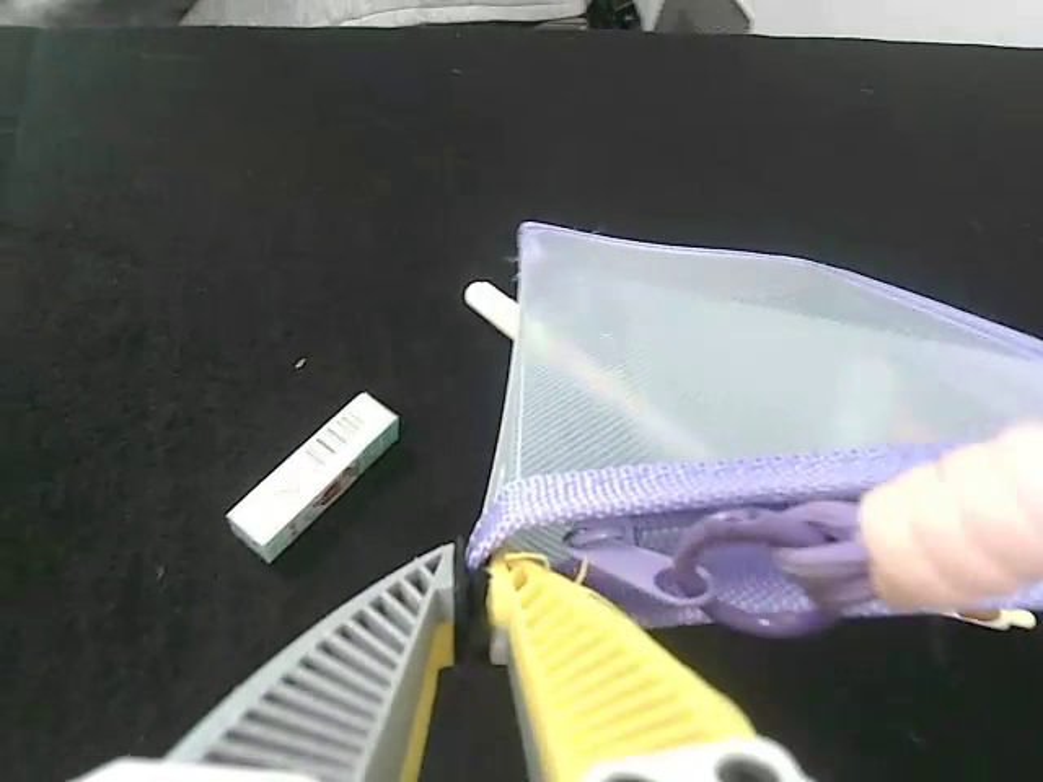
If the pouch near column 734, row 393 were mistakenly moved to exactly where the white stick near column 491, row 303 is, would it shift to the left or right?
left

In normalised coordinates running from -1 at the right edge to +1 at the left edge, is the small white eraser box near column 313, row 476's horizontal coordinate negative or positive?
positive

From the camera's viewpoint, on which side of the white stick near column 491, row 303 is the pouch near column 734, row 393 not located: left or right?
left

